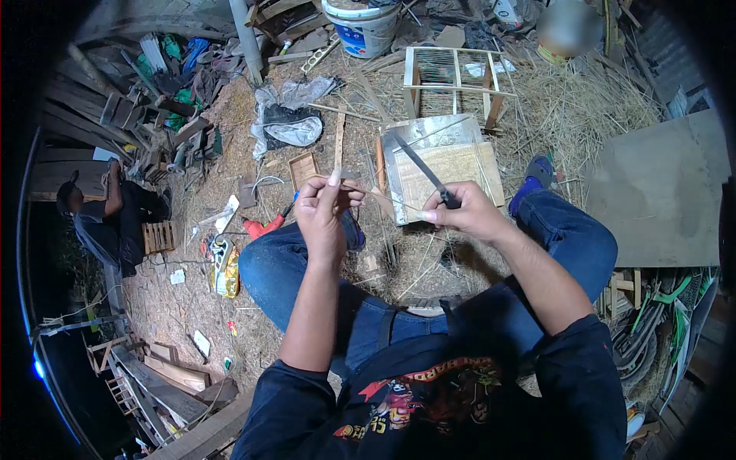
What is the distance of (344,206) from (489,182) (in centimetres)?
43.7

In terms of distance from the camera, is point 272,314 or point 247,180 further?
point 247,180

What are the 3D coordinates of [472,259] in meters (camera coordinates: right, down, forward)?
(0.332, 0.078, 0.777)

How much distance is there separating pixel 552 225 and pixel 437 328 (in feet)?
1.214

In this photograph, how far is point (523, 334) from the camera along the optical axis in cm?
36.3

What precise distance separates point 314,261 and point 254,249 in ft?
0.654

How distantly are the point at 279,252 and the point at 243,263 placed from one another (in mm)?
81

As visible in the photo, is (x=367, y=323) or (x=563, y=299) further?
(x=367, y=323)

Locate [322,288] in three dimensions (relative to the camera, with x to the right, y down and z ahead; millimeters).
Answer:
(-80, 76, 334)

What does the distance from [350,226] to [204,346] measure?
1.324 meters

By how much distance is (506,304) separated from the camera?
413 mm

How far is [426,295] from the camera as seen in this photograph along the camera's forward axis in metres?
0.822

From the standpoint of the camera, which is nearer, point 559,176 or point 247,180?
point 559,176

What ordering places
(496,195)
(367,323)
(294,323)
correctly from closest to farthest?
(294,323) < (367,323) < (496,195)

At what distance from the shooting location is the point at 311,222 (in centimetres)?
31.1

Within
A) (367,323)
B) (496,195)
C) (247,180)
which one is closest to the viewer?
(367,323)

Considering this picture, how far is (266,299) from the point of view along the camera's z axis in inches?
16.34

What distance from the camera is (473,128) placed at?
63.2 cm

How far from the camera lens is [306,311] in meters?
0.334

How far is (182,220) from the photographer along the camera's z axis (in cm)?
115.8

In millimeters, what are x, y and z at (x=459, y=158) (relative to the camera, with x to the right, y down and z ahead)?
(228, -215, 603)

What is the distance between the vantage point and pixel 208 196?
3.532ft

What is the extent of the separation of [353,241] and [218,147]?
0.882 m
